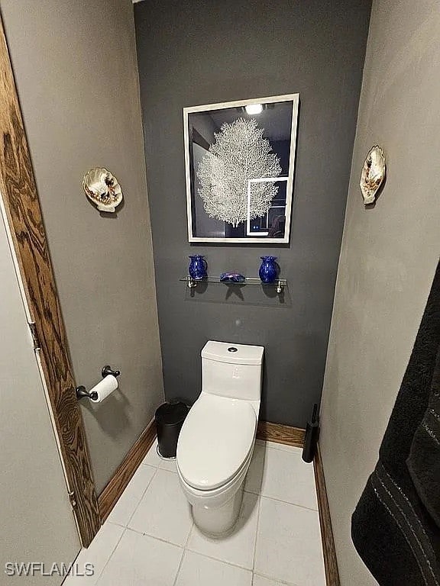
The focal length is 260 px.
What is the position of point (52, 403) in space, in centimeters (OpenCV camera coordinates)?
(-63, 41, 99)

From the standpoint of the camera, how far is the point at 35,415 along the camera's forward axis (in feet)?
3.06

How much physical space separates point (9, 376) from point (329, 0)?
73.6 inches

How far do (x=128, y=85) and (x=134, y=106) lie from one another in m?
0.09

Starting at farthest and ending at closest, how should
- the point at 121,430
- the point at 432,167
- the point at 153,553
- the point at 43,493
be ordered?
the point at 121,430 → the point at 153,553 → the point at 43,493 → the point at 432,167

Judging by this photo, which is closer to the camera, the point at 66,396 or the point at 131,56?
the point at 66,396

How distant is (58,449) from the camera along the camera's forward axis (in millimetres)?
1040

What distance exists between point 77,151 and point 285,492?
1937mm

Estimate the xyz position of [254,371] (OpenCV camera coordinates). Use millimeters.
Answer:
(196, 443, 1497)

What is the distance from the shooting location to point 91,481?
1.22 meters

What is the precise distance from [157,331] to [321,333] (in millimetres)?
1021

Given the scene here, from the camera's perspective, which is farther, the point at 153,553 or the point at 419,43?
the point at 153,553

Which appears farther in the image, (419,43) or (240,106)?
(240,106)

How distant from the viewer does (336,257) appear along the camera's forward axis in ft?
4.50

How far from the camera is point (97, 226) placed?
3.86 ft

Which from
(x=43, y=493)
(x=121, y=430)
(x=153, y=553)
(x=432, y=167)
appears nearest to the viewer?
(x=432, y=167)

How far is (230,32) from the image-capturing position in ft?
3.96

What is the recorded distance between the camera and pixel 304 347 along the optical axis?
1.55 meters

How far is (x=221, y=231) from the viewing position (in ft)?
4.79

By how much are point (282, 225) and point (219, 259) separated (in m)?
0.39

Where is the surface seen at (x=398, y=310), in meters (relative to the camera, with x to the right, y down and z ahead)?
(0.46, 0.04, 0.68)

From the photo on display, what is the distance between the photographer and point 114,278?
1.32m

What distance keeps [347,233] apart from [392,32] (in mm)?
686
